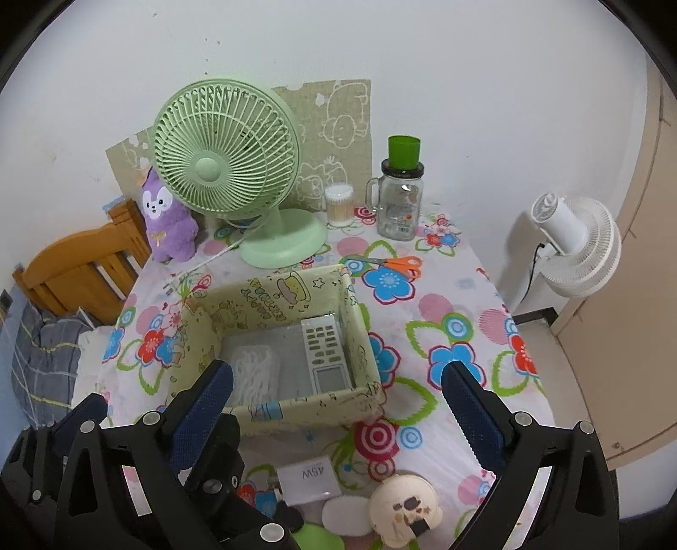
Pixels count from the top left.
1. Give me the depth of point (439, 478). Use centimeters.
20.8
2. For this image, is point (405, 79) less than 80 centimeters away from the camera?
Yes.
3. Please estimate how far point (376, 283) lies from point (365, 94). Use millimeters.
355
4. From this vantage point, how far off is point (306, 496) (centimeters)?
19.0
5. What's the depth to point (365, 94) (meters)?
0.384
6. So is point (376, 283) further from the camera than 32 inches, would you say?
No.
